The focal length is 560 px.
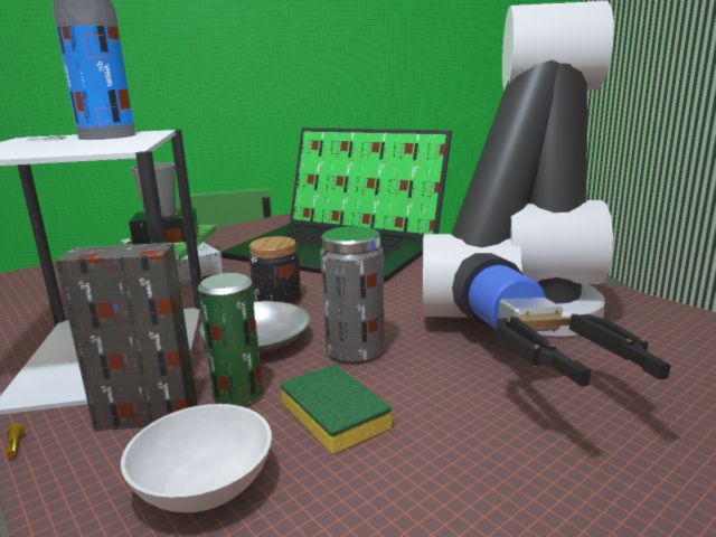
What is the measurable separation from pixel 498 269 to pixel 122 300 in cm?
40.2

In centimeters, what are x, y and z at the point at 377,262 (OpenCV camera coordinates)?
(2.2, -0.7, 62.8)

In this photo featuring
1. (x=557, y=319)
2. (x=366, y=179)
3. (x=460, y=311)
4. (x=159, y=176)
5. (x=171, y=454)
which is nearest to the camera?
(x=171, y=454)

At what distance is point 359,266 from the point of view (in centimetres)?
61.5

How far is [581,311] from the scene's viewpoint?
2.287 ft

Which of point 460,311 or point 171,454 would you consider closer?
point 171,454

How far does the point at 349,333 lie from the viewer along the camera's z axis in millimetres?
642

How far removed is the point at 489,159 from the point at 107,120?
0.464 m

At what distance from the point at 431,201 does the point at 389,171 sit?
0.113 metres

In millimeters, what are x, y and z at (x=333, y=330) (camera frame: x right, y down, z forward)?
(-28, 73, 650)

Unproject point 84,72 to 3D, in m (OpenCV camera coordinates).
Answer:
(-0.307, -0.220, 0.623)

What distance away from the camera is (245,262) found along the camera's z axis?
103.5 centimetres

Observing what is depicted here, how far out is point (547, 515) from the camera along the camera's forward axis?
16.84 inches

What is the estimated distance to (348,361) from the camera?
2.156 feet

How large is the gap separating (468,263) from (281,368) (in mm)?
256

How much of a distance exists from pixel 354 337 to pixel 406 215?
52.3 centimetres

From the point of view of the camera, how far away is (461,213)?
0.725m

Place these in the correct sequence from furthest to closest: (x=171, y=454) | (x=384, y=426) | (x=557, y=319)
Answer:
(x=557, y=319) → (x=384, y=426) → (x=171, y=454)

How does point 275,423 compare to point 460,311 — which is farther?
point 460,311

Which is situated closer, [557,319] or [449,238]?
[557,319]

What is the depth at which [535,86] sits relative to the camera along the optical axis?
0.699 metres

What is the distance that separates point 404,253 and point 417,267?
53mm

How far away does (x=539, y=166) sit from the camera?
0.705 metres
